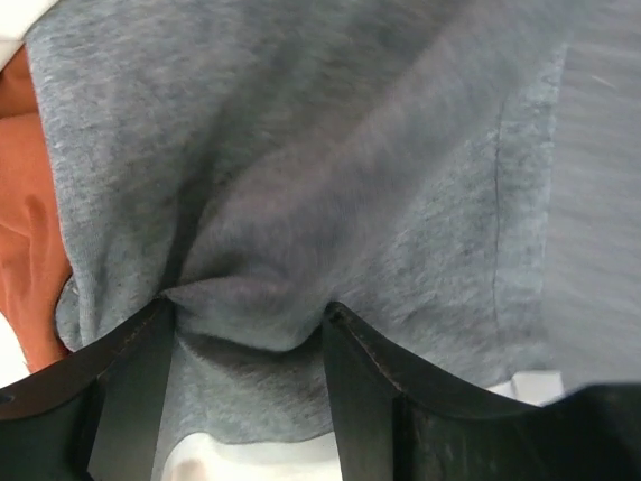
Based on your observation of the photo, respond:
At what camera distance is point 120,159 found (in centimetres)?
13.5

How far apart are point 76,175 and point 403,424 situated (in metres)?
0.112

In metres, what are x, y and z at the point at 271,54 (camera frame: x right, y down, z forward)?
(-0.014, -0.051, 0.133)

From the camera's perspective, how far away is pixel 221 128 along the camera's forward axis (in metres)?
0.139

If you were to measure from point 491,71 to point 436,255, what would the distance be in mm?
50

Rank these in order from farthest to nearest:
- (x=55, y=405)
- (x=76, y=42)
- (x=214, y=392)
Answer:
1. (x=214, y=392)
2. (x=76, y=42)
3. (x=55, y=405)

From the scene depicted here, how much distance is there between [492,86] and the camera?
131 mm

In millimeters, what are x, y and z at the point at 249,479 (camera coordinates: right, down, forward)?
(-25, 84, 166)

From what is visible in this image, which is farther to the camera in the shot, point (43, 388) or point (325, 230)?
point (325, 230)

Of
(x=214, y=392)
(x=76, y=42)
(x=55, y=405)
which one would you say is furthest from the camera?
(x=214, y=392)

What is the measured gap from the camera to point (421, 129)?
0.434 ft

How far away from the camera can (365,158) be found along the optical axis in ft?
0.440

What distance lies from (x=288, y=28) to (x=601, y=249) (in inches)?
4.13

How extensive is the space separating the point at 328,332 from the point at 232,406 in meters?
0.048

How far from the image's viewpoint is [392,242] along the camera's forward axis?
144 mm

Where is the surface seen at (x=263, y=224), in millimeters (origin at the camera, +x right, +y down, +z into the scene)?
(-16, -4, 137)

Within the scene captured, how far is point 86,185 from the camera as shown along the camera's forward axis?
0.134 meters

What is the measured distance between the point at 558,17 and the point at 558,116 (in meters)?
0.024

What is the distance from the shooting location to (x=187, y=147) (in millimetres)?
139

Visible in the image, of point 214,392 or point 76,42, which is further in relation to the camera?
point 214,392

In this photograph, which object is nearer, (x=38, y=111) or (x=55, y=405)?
(x=55, y=405)

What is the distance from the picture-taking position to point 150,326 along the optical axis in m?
0.114

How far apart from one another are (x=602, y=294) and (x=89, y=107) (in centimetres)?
15.5
